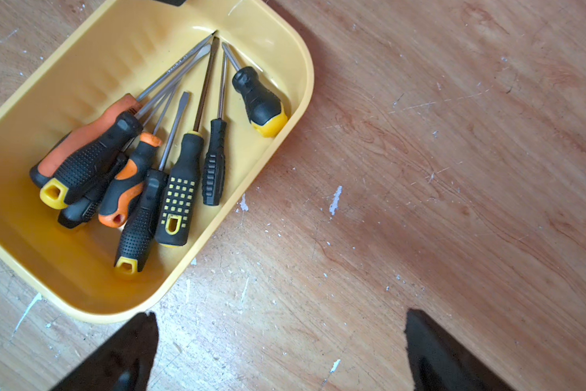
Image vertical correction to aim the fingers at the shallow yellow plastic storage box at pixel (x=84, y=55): up
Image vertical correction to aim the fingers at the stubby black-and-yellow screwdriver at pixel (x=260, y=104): up
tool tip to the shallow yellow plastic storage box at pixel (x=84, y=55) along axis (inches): 6.6
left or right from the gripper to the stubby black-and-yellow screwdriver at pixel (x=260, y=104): left
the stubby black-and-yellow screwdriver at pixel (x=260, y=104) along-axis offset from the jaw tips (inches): 7.1
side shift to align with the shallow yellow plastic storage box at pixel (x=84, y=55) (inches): left by 6.3
